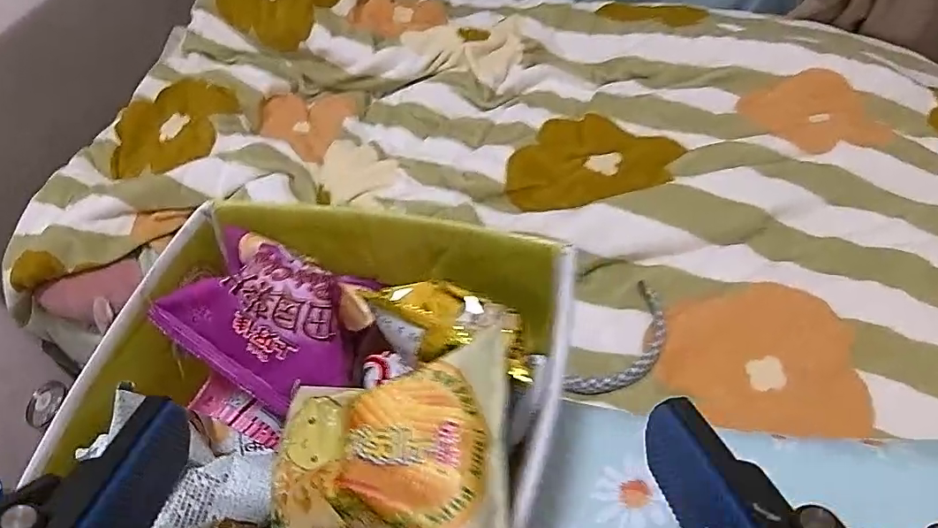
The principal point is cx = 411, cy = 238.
Input: Please state where the pink packet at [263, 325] is relative to the camera as three numbers (x, y, z) in millimetres, using axes x right, y down, z forward.
Output: (-80, 40, 278)
